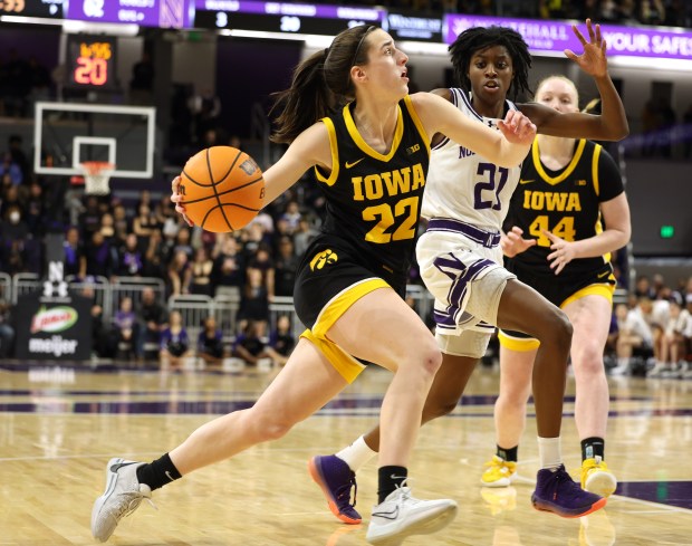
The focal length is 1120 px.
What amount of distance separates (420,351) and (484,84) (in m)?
1.91

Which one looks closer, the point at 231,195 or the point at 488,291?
the point at 231,195

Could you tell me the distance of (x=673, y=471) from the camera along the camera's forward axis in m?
6.74

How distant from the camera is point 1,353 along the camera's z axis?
16.7 m

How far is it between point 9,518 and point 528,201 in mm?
3104

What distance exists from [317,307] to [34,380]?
964 cm

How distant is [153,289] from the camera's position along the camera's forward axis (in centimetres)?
1775

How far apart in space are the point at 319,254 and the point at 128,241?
14219 millimetres

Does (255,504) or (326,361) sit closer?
(326,361)

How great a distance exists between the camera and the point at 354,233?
4.37 metres

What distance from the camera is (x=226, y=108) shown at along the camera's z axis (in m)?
29.7

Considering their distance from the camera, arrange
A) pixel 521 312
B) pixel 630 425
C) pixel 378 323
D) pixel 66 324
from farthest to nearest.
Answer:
pixel 66 324, pixel 630 425, pixel 521 312, pixel 378 323

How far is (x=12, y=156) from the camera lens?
70.7 ft

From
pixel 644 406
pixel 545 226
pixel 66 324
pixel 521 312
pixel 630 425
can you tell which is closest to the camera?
pixel 521 312

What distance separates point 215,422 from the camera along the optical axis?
173 inches

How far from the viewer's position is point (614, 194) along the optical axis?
6.04m

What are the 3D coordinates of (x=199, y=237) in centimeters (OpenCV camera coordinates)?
(-255, -62, 1950)

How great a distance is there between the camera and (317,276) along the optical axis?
4.28 m

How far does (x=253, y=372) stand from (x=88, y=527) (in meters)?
11.2

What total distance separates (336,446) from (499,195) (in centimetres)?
271

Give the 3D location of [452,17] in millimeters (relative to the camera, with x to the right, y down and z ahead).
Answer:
(2156, -5170, 22703)

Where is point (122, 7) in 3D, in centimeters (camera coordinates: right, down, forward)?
(-396, -470, 1986)
